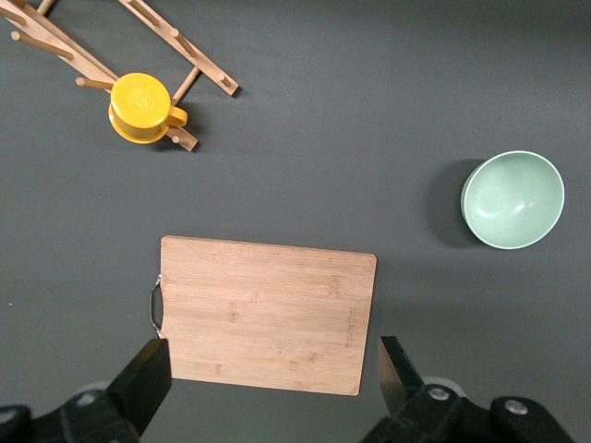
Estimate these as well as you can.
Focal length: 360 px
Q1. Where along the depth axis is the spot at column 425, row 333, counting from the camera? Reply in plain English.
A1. 57.7 cm from the camera.

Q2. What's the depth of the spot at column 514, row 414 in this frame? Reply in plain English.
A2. Maybe 9.3 cm.

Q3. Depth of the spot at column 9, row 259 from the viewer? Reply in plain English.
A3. Close to 57.4 cm.

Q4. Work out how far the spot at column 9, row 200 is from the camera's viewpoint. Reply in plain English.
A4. About 55.8 cm.

